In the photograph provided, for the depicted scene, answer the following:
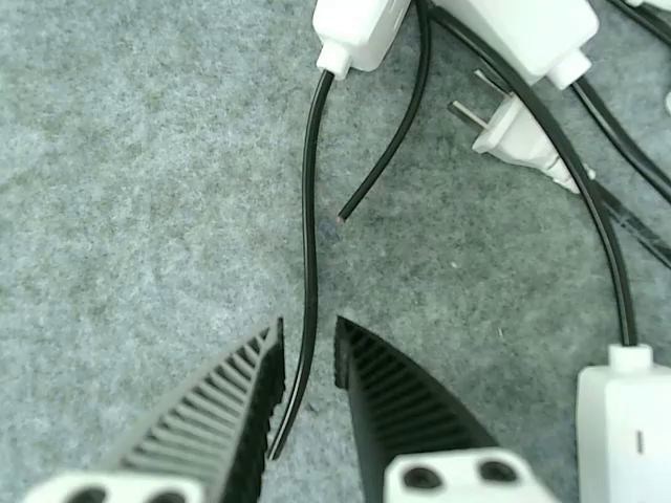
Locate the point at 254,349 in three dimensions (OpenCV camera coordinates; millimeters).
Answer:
(-17, 24, 111)

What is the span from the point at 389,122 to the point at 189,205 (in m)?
0.070

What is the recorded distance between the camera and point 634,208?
15.1 cm

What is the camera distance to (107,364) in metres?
0.153

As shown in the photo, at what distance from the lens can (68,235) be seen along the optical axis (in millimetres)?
154

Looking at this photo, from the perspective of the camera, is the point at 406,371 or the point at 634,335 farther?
the point at 634,335

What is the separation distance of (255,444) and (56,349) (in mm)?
95

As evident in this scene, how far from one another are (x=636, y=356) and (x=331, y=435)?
9.3 centimetres

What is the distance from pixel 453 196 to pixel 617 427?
0.259 ft

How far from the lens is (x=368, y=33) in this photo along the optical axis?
131mm

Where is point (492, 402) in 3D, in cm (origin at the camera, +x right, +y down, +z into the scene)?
(5.2, 5.0, 15.1)

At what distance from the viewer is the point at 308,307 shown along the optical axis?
14.8 cm

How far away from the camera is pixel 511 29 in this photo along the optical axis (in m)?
0.134

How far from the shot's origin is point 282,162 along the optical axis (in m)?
0.153

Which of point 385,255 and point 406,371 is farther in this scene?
point 385,255

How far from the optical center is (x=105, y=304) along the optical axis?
6.04 inches
